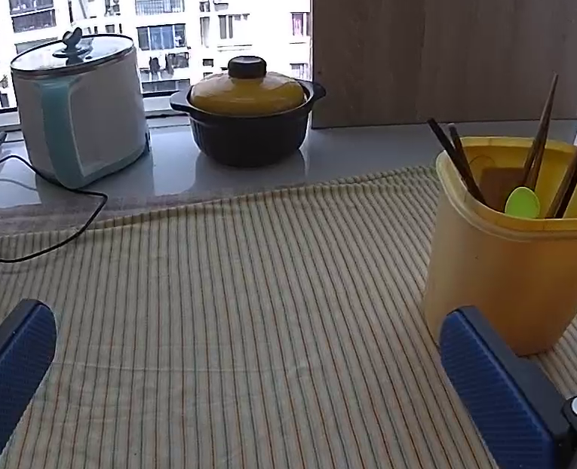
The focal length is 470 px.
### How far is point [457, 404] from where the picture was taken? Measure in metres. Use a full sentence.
Measured from the camera, point [457, 404] is 0.306 metres away.

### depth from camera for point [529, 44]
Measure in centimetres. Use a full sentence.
Looking through the camera, point [529, 44] is about 65.8 centimetres away.

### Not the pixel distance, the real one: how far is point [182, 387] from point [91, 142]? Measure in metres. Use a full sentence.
The 3D distance between point [182, 387] and point [91, 142] comes to 0.321 metres.

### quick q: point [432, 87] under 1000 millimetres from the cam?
yes

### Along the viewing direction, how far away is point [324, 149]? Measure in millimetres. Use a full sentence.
Along the camera's viewing axis, point [324, 149] is 623 millimetres out.

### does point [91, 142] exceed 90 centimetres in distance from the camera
no

